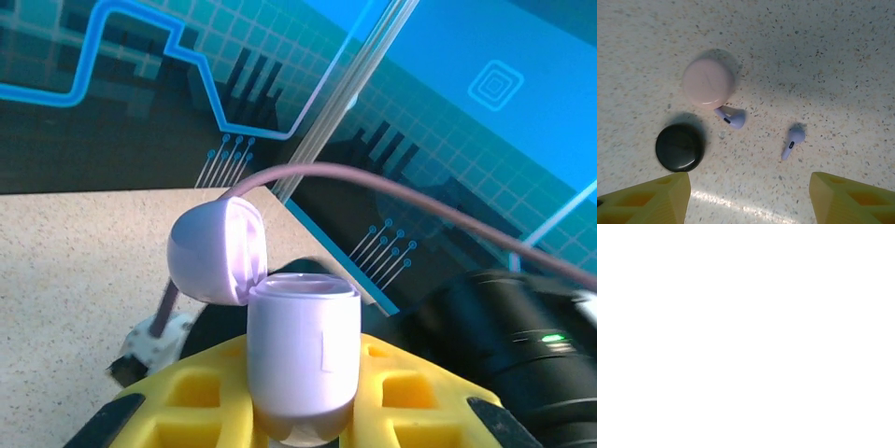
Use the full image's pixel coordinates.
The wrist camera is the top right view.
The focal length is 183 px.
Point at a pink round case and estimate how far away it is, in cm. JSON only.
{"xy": [708, 83], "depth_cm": 16.6}
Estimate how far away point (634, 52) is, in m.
0.19
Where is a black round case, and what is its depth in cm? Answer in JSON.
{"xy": [680, 147], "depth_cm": 17.2}
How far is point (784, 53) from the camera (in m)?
0.18
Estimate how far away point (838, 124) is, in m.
0.17
